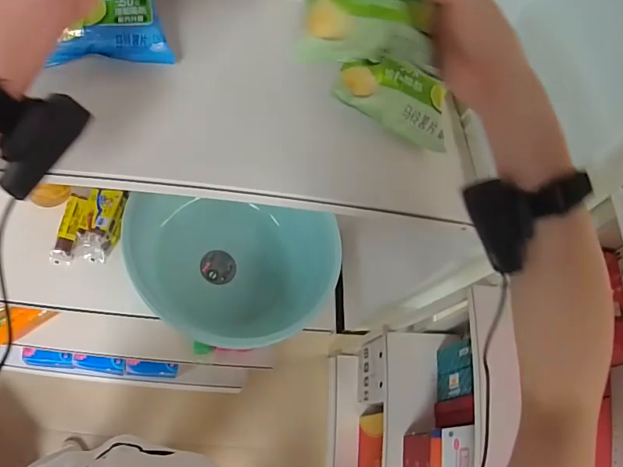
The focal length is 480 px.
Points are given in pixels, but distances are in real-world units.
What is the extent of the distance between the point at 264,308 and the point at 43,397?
37.82 inches

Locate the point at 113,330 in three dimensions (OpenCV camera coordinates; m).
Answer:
(-0.463, 0.234, 1.056)

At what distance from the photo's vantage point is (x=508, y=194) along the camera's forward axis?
13.39 inches

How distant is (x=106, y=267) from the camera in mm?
725

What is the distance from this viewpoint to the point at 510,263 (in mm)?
338

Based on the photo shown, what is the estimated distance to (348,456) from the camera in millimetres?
1479

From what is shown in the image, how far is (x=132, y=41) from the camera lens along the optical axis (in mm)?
394

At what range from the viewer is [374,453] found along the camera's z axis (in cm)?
139.6

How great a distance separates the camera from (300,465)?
1.435 meters

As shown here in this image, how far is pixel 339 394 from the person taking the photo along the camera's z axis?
5.109 feet

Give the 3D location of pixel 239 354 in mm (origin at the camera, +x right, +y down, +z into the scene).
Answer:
(-165, 292, 1131)

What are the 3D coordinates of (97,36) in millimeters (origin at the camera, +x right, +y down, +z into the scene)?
(-183, -184, 382)

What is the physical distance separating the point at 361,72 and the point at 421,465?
100.7 cm

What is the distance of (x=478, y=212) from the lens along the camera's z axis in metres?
0.350
